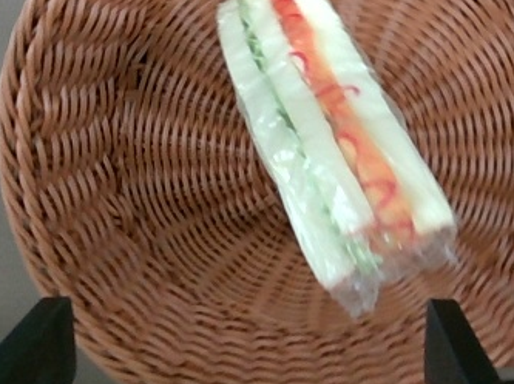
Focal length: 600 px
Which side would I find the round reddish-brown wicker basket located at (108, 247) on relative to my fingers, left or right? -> Left
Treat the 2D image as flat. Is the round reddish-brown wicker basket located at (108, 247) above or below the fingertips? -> Above
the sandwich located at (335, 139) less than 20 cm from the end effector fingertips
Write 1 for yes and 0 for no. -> 1
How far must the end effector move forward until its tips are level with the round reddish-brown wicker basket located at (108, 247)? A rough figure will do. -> Approximately 5 in
